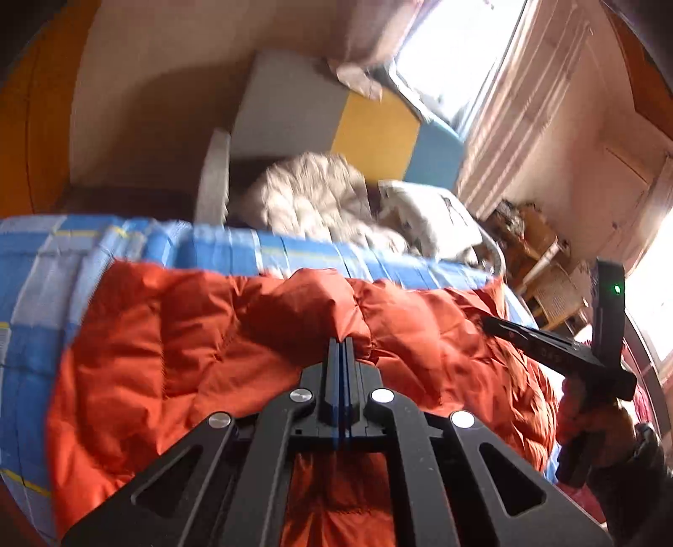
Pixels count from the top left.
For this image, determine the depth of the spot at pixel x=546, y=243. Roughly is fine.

1.62 meters.

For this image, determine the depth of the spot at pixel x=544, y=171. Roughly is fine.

1.62 meters.

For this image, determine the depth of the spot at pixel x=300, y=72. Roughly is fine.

0.68 meters.

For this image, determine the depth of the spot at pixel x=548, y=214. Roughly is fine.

1.93 meters.

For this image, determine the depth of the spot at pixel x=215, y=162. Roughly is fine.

0.53 meters.

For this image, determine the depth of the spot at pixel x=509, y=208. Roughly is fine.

1.76 meters.

